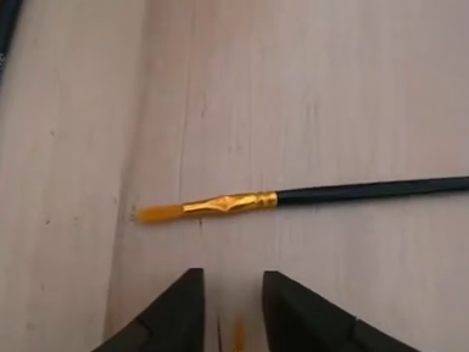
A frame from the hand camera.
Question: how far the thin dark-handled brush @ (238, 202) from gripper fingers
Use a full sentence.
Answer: The Euclidean distance from the gripper fingertips to the thin dark-handled brush @ (238, 202) is 2.8 centimetres.

